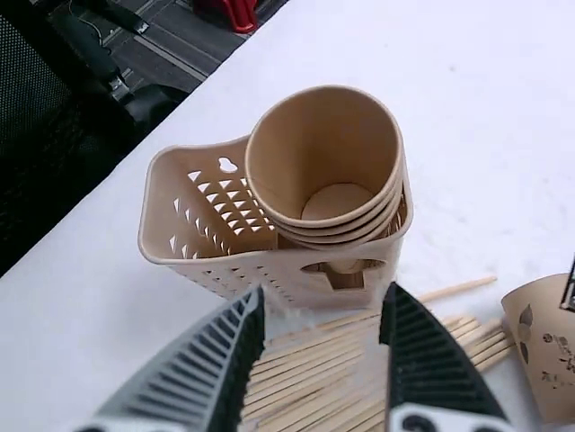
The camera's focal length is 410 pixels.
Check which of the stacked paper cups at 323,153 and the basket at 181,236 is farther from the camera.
the basket
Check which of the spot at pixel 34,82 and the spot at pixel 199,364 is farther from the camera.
the spot at pixel 34,82
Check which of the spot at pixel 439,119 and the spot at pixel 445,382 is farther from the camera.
the spot at pixel 439,119
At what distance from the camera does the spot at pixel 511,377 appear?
0.29 m
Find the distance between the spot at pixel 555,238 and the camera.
0.32 m
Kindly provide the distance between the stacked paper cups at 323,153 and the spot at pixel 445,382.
0.15 m
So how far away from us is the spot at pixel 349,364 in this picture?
0.31 m
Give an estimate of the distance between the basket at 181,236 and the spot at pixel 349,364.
0.16 m
